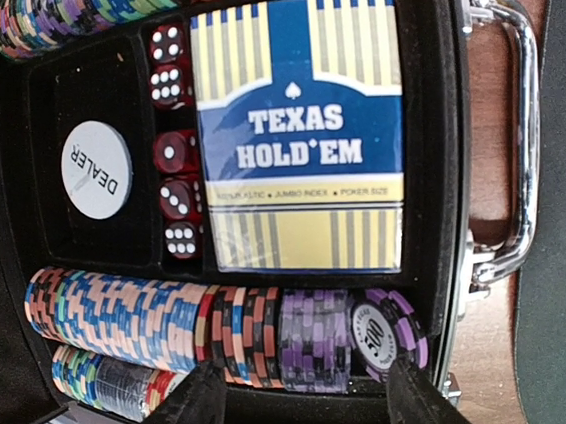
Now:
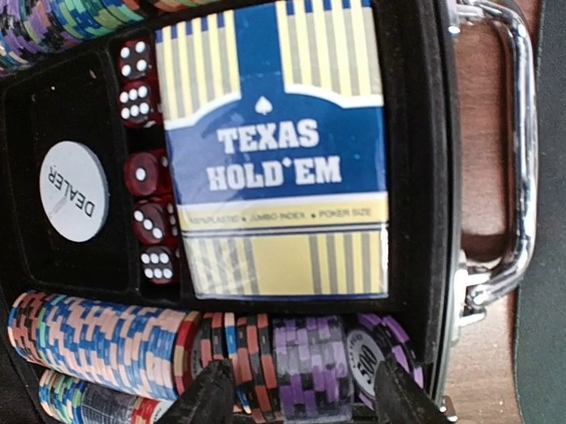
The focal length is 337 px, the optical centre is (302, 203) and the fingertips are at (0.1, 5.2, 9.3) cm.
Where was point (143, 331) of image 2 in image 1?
[165, 303]
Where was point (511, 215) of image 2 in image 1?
[514, 203]
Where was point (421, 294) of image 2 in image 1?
[431, 270]
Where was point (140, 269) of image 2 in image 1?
[163, 244]
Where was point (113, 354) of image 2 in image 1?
[134, 326]
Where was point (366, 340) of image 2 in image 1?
[373, 314]
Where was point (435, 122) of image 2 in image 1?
[448, 111]
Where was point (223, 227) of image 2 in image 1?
[249, 203]
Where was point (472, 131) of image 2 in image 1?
[480, 123]
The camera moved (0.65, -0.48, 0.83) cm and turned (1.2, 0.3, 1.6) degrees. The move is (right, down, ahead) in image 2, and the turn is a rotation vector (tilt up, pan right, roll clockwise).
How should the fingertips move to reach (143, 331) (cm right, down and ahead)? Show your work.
In image 1: (165, 303)
Lens distortion: too large to triangulate
Estimated depth ≈ 10.5 cm
Right of the camera ≈ -5.7 cm
Down from the camera ≈ 4.5 cm
From the fingertips = (right, down, depth) - fingertips = (-5.7, 4.5, 10.5) - (0.1, 5.2, 9.3) = (-5.8, -0.7, 1.2) cm
Between the fingers? no
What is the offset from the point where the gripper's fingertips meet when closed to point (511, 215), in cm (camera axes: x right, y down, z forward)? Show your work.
In image 1: (514, 203)
Lens distortion: too large to triangulate
Estimated depth ≈ 10.9 cm
Right of the camera ≈ 7.8 cm
Down from the camera ≈ 0.4 cm
From the fingertips = (right, down, depth) - fingertips = (7.8, 0.4, 10.9) - (0.1, 5.2, 9.3) = (7.7, -4.8, 1.6) cm
Between the fingers? no
